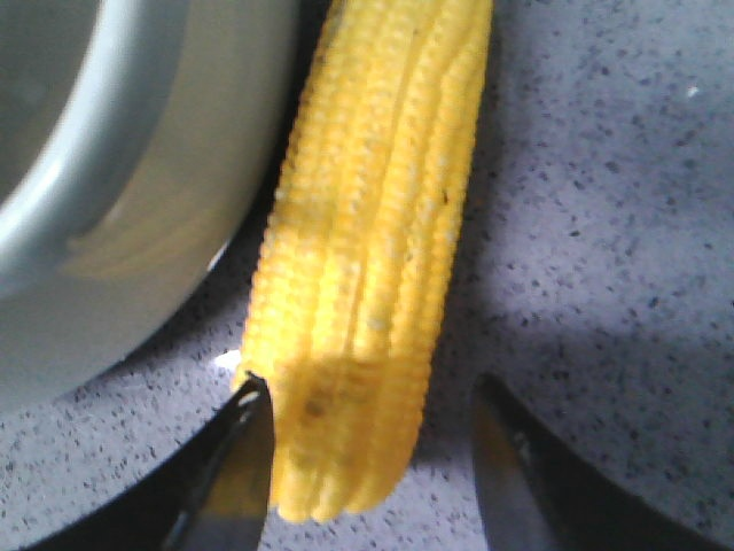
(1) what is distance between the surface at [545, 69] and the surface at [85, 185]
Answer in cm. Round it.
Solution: 12cm.
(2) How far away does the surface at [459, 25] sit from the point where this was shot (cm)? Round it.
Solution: 13cm.
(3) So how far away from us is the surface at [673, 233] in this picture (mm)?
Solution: 148mm.
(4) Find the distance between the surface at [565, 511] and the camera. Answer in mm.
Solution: 68mm.
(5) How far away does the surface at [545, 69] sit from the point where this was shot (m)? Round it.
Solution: 0.16m.
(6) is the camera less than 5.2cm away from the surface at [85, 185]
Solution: No.
